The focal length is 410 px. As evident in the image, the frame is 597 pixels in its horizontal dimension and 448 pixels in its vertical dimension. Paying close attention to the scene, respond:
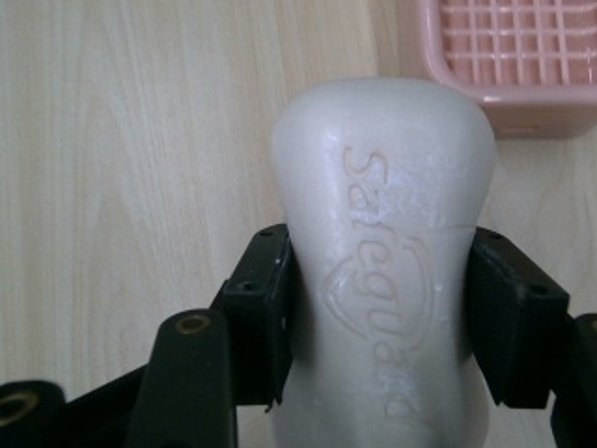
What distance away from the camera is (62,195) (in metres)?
0.173

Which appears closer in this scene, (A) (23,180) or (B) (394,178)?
(B) (394,178)

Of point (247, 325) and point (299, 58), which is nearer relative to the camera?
point (247, 325)

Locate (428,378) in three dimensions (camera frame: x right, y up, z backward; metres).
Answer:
(0.022, -0.026, -0.066)

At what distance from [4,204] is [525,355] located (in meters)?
0.193

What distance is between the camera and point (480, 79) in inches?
5.35

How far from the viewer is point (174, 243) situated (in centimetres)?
16.7

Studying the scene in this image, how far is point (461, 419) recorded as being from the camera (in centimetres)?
6.8

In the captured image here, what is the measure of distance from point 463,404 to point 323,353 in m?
0.026

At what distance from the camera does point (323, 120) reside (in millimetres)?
71

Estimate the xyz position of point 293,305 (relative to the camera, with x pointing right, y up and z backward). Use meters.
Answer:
(-0.001, -0.016, -0.079)

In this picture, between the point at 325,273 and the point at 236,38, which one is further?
the point at 236,38

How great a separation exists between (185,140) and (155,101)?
2.2 centimetres

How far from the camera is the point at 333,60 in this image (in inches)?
6.73

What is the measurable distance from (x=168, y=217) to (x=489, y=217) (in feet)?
0.425

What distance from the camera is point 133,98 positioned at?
17.6cm

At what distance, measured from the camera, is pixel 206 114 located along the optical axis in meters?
0.172
